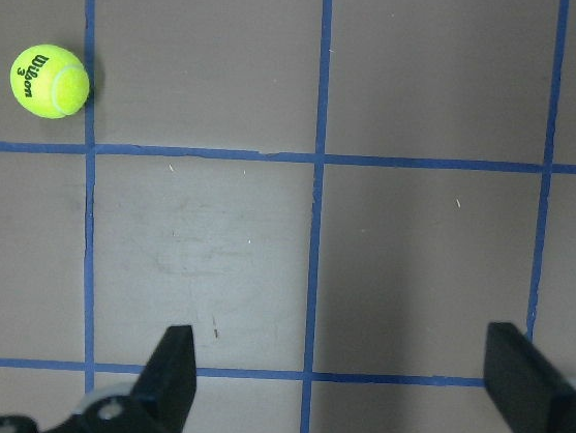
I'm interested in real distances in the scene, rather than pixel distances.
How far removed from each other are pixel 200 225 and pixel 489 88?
333 millimetres

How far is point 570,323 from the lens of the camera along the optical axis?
0.515m

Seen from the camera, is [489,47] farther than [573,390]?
Yes

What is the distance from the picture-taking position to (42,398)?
1.770ft

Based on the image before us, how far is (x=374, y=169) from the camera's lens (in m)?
0.504

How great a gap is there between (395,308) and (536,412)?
417 millimetres

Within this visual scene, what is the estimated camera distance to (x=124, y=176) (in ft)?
1.678

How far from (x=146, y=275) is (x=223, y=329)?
10.2 centimetres

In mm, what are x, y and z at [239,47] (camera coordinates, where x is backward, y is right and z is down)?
(-494, -49, -172)

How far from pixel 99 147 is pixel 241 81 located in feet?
0.533

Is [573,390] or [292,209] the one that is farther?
[292,209]

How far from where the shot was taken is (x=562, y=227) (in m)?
0.505

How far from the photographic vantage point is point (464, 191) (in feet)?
1.652

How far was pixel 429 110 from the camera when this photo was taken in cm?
49.6

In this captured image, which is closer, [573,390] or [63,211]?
[573,390]

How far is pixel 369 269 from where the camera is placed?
0.515 meters

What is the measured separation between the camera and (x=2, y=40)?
1.637 feet

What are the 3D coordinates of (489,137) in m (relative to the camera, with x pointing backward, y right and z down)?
(-0.497, 0.210, -0.082)

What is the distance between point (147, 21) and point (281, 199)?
225 mm

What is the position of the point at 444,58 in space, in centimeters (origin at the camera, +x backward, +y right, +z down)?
(-49.0, 16.0, -16.1)

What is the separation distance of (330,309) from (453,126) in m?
0.232
